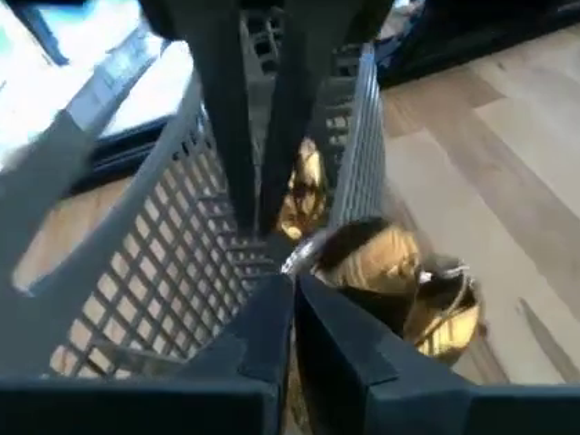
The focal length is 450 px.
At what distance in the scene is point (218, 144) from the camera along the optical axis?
114 millimetres

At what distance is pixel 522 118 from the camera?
0.40 meters

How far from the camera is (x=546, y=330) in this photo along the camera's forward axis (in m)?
0.27

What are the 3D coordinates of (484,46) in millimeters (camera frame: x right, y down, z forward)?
(197, -175, 472)

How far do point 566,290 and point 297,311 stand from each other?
0.26 meters

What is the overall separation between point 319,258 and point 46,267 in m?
0.39

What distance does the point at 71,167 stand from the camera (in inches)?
6.29

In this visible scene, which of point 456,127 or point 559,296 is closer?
point 559,296

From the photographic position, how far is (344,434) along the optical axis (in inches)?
2.66

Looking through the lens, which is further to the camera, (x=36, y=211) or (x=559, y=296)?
(x=559, y=296)

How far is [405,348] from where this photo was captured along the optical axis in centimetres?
6.9

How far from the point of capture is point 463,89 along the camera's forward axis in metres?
0.45

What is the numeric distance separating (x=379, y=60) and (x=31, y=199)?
1.313 ft

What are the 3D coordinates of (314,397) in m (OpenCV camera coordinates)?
(0.004, 0.034, 0.084)

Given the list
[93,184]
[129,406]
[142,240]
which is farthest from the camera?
[93,184]

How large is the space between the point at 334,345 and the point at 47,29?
3138mm

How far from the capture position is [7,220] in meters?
0.14

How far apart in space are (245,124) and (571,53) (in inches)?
17.62

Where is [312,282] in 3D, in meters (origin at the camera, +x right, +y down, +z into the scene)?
(0.005, 0.014, 0.097)

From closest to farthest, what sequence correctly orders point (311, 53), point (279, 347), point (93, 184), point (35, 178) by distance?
point (279, 347)
point (311, 53)
point (35, 178)
point (93, 184)

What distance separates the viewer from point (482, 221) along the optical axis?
33.6 centimetres

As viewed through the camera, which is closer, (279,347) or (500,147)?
(279,347)

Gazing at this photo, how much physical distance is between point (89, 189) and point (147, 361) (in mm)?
397
